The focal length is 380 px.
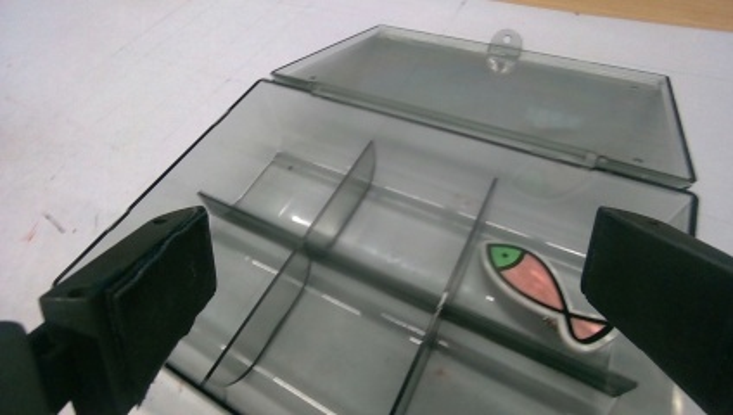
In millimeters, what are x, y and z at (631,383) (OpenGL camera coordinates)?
(83, -55, -116)

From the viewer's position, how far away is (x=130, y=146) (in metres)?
0.236

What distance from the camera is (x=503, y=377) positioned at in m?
0.133

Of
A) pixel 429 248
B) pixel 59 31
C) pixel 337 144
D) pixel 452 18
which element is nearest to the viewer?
pixel 429 248

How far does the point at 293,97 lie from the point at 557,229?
136 mm

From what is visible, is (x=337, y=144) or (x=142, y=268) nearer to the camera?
(x=142, y=268)

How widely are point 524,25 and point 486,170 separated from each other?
0.531ft

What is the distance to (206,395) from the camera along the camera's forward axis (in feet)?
0.475

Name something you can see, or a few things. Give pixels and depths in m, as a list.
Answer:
- box (346,260): 0.167 m

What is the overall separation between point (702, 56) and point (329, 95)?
0.227 meters

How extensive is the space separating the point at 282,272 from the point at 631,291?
0.108 meters

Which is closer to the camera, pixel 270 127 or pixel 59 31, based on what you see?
pixel 270 127

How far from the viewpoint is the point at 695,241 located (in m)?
0.069

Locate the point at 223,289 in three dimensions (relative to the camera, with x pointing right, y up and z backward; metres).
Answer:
(-0.064, -0.037, -0.169)

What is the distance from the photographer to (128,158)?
0.229 m

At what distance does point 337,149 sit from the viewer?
0.654 feet

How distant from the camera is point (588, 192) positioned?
0.144 m

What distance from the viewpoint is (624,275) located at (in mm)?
77
